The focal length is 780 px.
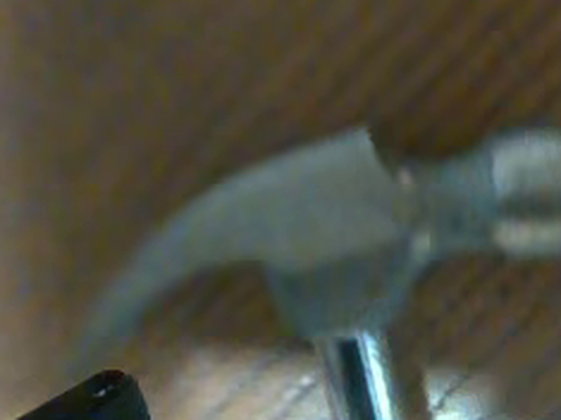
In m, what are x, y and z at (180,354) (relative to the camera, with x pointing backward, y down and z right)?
(-0.116, 0.020, -0.013)

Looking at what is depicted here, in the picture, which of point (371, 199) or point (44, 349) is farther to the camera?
point (44, 349)

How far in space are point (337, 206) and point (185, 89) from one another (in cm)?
2.6

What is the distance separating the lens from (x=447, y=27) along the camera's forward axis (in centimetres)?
9.6

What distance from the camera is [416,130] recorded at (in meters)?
0.10

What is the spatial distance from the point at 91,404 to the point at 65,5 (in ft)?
0.17

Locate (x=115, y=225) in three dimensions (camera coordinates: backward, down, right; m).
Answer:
(-0.115, 0.002, -0.022)

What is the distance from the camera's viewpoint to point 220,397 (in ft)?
0.38

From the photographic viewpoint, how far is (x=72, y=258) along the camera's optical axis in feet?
0.39

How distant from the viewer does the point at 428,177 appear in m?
0.10

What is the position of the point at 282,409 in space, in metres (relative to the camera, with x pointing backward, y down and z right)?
(-0.113, 0.028, 0.001)

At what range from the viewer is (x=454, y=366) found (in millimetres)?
105

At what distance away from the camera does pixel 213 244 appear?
0.364 feet

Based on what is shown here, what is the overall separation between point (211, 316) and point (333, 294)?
2.0 centimetres

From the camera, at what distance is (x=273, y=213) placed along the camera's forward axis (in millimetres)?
106

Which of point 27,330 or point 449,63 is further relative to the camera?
point 27,330

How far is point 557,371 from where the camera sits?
10.1 cm

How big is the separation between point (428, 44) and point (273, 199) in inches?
1.14

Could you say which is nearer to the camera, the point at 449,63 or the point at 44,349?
the point at 449,63

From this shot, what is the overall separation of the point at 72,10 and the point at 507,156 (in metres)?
0.06
